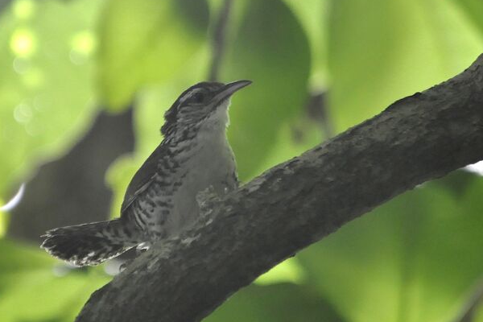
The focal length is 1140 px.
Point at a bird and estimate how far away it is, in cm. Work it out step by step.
Pixel: (163, 181)
Edge pixels: (84, 265), (249, 81)
Size in the image = √((249 - 84)² + (265 - 81)²) = 247 px
True size ≈ 12.0 cm
Distance from the camera = focal length × true size / size in the image = 1140 × 12.0 / 247 = 55.4 cm
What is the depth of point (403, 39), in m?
0.504
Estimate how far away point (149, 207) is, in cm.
54.9
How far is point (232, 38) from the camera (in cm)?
50.4
